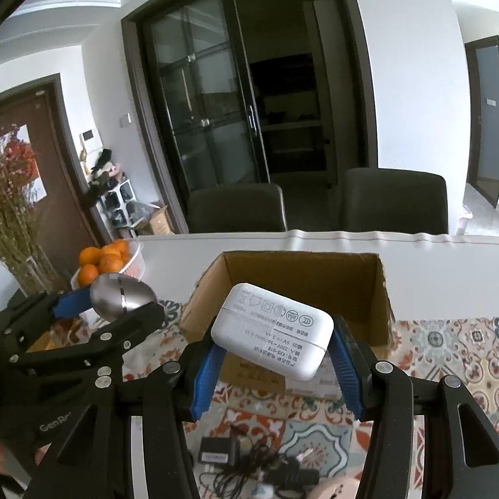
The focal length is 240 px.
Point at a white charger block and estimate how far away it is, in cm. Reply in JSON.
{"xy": [278, 333], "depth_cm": 8.3}
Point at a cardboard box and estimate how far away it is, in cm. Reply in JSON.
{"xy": [340, 283], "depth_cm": 33.6}
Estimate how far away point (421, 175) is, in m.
0.66
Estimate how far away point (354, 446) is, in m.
0.23
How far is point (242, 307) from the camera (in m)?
0.09
